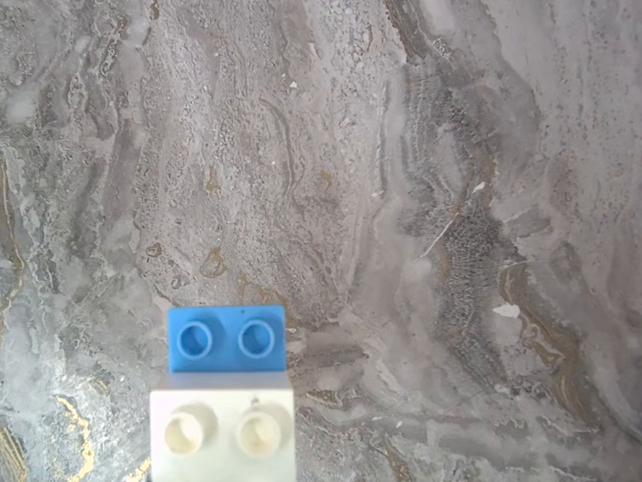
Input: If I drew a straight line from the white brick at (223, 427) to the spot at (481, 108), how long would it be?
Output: 222 mm
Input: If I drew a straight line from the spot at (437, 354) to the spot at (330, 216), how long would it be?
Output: 88 mm
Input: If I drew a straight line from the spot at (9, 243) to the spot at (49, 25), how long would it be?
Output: 119 mm
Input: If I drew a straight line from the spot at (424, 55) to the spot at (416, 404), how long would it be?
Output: 174 mm
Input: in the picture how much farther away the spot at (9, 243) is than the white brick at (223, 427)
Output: 117 mm
